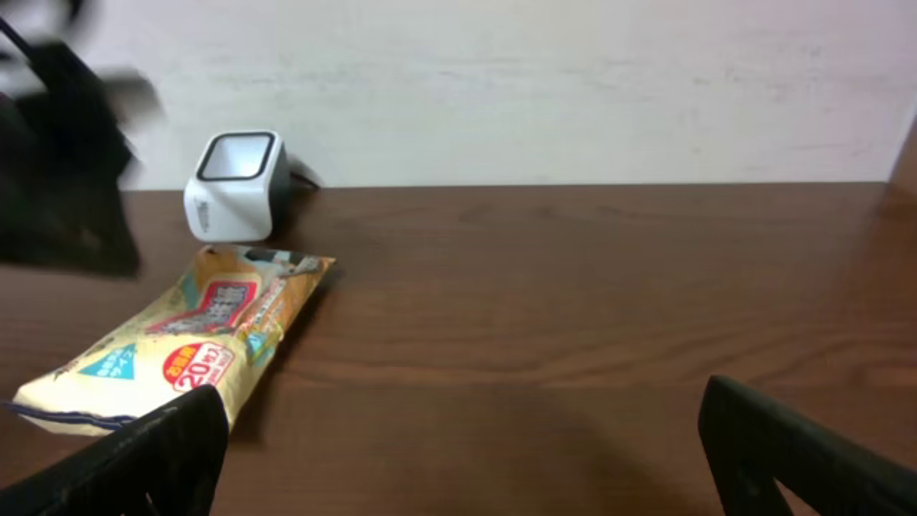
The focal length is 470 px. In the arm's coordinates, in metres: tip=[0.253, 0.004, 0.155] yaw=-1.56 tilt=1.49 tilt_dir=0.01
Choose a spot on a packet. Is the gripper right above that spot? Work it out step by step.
Packet: pixel (202, 337)
Going straight down, the gripper lands: below the image
Offset right in the image ≈ -0.171 m
Offset up in the image ≈ 0.172 m
Image right, in the arm's axes = (cos(yaw), sin(yaw)) = (cos(-1.56), sin(-1.56)) = (0.011, -1.000)
Image up, in the arm's axes = (-sin(yaw), cos(yaw)) = (1.000, 0.011)
Move = offset right × image right + offset up × image up = -0.171 × (0.011, -1.000) + 0.172 × (1.000, 0.011) = (0.170, 0.173) m
Target = tip + move = (0.253, 0.004) + (0.170, 0.173) = (0.423, 0.177) m
Length of the move = √(0.170² + 0.173²) = 0.243 m
Lined up (within 0.02 m)? 0.243 ≥ 0.02, so no
